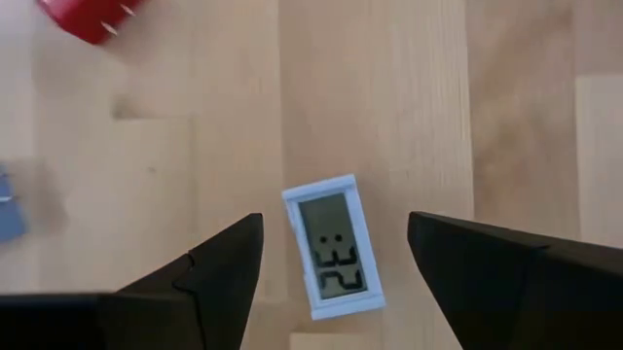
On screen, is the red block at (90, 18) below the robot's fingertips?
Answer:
no
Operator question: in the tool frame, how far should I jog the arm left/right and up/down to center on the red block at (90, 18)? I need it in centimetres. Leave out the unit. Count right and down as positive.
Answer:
[-12.5, -7.4]
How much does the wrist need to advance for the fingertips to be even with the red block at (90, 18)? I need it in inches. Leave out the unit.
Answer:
3.3
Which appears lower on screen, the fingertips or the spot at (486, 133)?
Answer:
the fingertips
